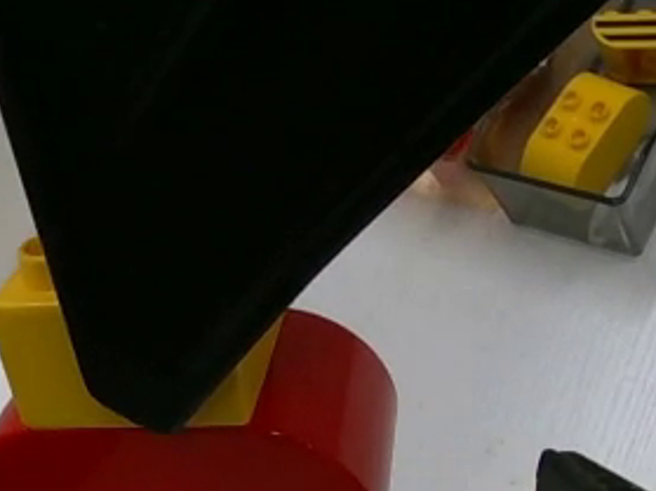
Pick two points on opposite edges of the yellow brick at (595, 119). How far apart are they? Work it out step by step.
Physical size ≈ 5.7 cm
Endpoints: (563, 183), (614, 82)
Size in pixels = √((614 - 563)² + (183 - 82)²) = 113 px
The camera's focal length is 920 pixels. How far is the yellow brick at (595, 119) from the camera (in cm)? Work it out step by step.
Distance from the camera = focal length × physical size / size in pixels = 920 × 5.7 / 113 = 46.4 cm
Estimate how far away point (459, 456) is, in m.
0.455
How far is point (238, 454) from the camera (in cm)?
12.0
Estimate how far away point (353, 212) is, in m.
0.089
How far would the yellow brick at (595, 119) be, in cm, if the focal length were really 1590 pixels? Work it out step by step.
Distance from the camera = focal length × physical size / size in pixels = 1590 × 5.7 / 113 = 80.2 cm
